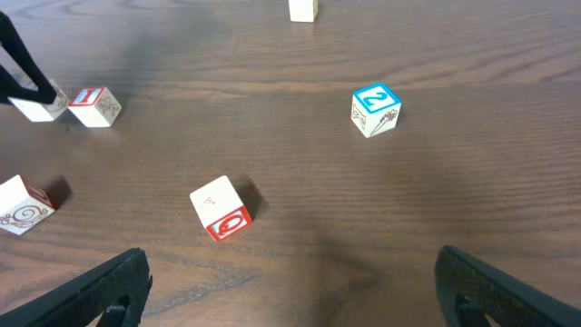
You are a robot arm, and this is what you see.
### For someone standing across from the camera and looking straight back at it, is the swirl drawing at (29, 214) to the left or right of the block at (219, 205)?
Right.

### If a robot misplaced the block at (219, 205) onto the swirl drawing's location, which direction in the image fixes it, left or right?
Right.

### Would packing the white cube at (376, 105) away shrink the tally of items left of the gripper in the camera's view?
No.

